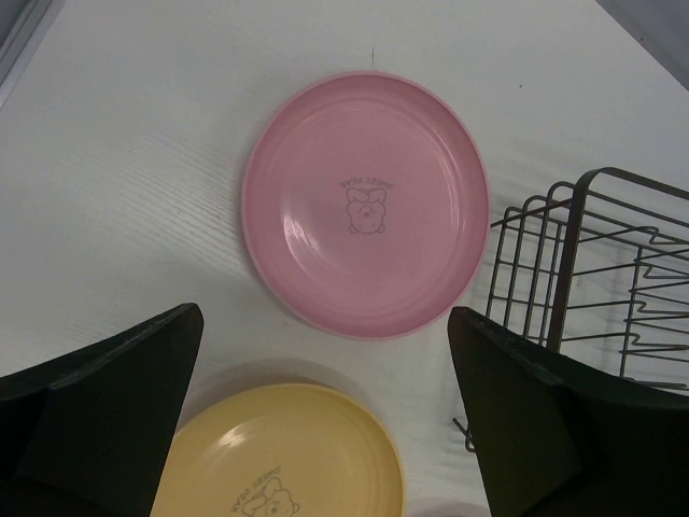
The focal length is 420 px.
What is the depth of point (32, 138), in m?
0.260
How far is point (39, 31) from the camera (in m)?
0.263
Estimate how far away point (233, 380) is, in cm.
30.3
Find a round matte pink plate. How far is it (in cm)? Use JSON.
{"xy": [364, 196], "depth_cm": 33.2}
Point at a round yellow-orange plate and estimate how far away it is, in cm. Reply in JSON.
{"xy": [281, 449], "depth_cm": 31.3}
